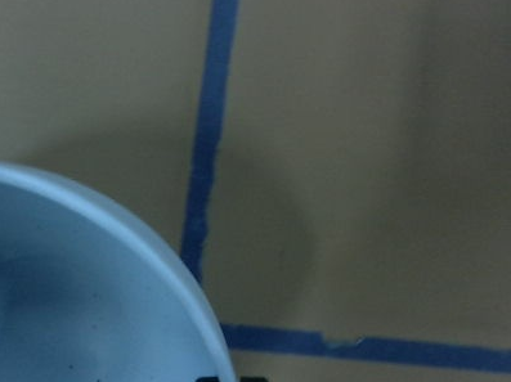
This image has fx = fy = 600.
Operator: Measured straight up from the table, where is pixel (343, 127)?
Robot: 0.0 centimeters.
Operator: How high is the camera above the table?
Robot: 23.1 centimeters.
